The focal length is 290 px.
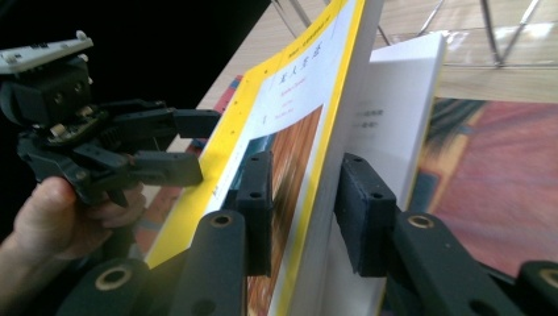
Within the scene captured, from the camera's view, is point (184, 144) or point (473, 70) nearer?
point (473, 70)

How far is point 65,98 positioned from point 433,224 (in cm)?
23.9

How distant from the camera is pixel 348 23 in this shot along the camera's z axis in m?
0.098

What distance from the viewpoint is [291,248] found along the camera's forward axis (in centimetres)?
8.1

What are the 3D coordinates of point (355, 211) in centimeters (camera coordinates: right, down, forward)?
(2.0, 1.4, 7.6)

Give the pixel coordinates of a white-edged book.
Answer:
(402,112)

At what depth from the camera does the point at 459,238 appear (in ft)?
0.308

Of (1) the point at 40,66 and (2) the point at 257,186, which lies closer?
(2) the point at 257,186

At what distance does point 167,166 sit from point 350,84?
12.9 cm

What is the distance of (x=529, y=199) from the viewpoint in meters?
0.086

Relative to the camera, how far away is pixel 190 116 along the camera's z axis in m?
0.241

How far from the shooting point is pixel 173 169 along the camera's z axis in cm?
17.6

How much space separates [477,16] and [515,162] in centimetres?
21.7

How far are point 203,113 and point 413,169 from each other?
179mm

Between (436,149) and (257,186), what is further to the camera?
(436,149)

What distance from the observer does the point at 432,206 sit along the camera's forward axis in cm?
10.5

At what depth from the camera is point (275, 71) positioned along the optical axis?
176mm

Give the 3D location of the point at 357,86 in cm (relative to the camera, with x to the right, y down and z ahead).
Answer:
(2.4, -2.2, 8.8)
